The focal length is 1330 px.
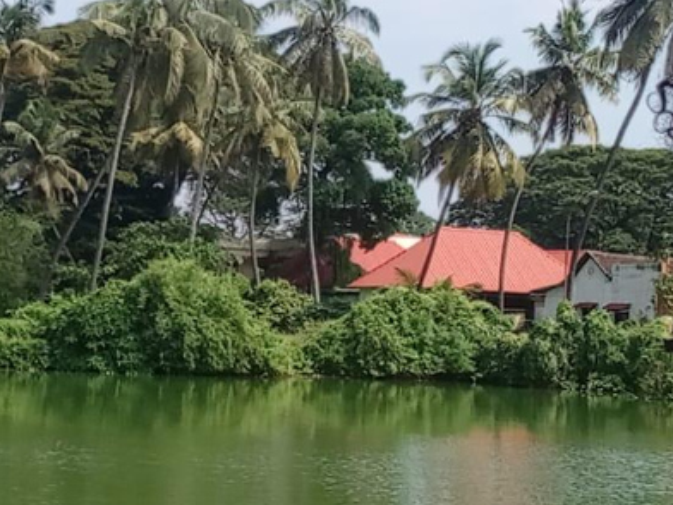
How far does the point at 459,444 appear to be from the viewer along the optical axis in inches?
674

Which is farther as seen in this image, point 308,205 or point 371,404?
point 308,205

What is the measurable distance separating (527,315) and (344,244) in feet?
17.2

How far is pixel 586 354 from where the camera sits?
1016 inches

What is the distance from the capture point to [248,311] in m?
26.8

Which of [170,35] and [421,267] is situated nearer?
[170,35]

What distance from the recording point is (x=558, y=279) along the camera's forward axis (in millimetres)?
34983

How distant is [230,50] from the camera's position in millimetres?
27058

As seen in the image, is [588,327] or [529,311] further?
[529,311]

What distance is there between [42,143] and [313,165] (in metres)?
6.28

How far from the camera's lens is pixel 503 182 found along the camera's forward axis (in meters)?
29.4

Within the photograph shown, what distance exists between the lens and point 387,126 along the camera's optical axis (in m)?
32.9

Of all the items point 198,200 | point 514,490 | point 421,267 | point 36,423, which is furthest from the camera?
point 421,267

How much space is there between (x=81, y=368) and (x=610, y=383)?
33.0 feet

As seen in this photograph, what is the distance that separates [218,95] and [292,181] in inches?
99.6

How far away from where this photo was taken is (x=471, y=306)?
26913mm

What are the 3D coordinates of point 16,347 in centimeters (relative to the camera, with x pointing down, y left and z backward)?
(183, 611, -2496)

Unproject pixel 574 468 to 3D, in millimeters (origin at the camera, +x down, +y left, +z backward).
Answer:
(2415, -2652, -15278)

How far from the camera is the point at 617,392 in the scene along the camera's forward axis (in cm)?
2579

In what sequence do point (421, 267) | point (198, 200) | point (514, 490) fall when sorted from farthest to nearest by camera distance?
point (421, 267), point (198, 200), point (514, 490)

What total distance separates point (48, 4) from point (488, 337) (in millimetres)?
11725

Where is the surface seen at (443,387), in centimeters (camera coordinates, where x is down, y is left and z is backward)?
(263, -208, -2636)

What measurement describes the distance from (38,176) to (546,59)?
37.2 feet
